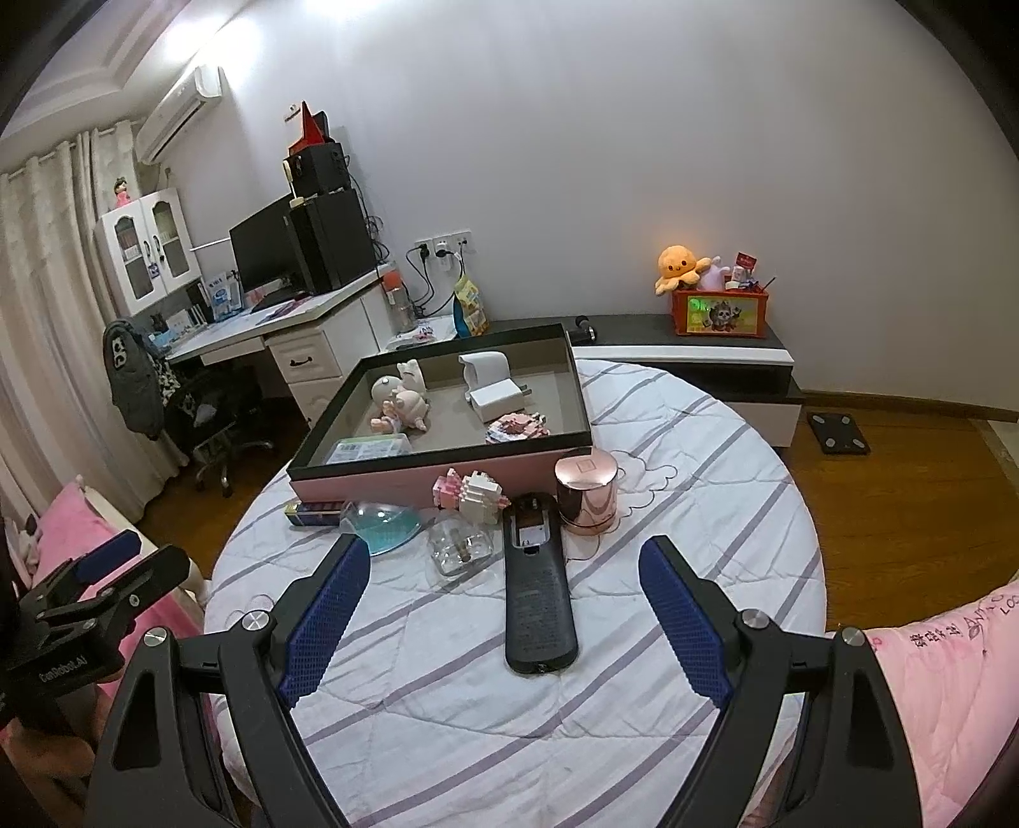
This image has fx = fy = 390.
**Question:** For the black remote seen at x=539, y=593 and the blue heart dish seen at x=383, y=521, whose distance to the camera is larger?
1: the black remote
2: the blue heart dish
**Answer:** 2

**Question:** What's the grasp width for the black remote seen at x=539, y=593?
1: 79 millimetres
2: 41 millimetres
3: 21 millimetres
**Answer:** 2

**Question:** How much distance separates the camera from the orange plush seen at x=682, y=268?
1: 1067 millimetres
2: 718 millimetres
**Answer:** 1

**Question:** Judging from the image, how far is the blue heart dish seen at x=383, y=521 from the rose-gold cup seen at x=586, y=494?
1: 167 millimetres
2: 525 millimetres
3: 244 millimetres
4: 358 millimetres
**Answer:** 1

